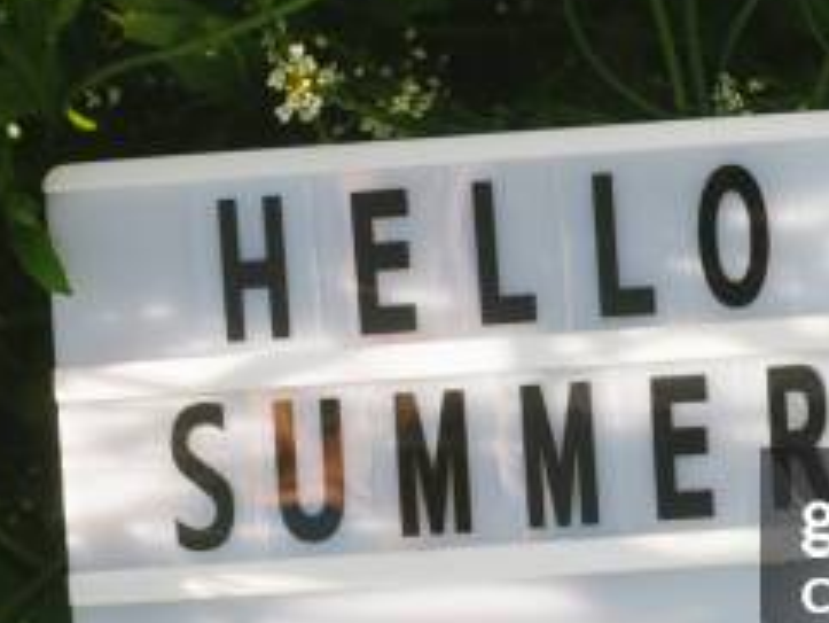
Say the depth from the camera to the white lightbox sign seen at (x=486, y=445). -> 71.5 cm.
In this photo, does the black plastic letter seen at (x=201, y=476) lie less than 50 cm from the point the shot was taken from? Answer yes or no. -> No.
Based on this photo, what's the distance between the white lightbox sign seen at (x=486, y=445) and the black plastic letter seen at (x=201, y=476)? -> 6.9 cm.
